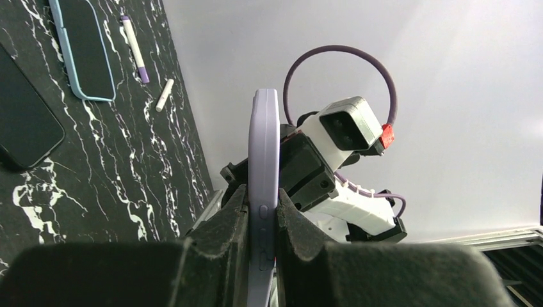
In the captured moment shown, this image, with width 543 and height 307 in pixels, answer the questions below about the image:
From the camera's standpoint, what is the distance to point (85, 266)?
3.2cm

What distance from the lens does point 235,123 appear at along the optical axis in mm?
816

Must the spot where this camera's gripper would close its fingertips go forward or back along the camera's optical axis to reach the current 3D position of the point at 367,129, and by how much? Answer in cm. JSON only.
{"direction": "forward", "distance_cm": 8.3}

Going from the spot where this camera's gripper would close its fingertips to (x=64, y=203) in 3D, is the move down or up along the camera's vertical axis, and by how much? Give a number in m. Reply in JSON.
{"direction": "down", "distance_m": 0.037}

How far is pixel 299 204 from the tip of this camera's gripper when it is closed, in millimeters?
116

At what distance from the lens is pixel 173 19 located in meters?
0.749

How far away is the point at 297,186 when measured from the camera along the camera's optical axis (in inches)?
9.90

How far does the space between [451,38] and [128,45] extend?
757 millimetres

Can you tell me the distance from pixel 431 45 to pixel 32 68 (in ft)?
2.683

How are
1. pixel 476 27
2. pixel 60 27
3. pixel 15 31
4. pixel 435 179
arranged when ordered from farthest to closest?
pixel 435 179 > pixel 476 27 > pixel 60 27 > pixel 15 31

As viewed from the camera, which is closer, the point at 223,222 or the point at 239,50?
the point at 223,222

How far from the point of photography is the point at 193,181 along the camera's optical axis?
688mm

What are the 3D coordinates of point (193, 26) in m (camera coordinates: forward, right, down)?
(0.759, -0.201, -0.358)

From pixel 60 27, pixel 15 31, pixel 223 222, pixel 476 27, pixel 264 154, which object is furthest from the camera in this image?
pixel 476 27

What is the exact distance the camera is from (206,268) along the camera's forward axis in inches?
1.81

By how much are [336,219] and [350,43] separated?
47.2 centimetres

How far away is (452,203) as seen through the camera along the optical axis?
0.816 meters

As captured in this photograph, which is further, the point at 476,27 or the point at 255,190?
the point at 476,27

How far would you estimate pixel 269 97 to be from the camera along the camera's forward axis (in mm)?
121

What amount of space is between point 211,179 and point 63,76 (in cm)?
54.2

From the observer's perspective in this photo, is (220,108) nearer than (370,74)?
No

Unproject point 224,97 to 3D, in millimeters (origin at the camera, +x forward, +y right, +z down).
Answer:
(800, -121, -169)

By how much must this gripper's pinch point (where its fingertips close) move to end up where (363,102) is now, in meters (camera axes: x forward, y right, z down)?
(0.087, 0.085, -0.063)

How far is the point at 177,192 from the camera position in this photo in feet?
1.965

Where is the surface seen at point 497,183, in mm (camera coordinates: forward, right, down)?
(784, 664, 80)

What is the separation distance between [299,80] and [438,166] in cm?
47.0

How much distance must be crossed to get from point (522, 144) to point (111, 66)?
1.007 m
